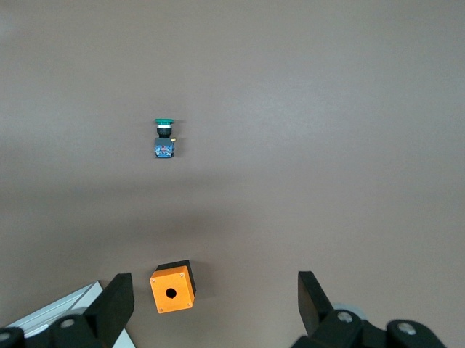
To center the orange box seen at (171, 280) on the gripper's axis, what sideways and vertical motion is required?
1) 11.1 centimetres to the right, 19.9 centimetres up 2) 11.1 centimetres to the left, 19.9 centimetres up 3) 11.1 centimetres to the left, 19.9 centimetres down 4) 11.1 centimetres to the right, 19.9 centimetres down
3) 11.1 centimetres to the left, 19.9 centimetres down
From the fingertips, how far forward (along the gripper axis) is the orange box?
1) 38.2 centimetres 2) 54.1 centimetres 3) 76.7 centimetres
1) 38.2 centimetres
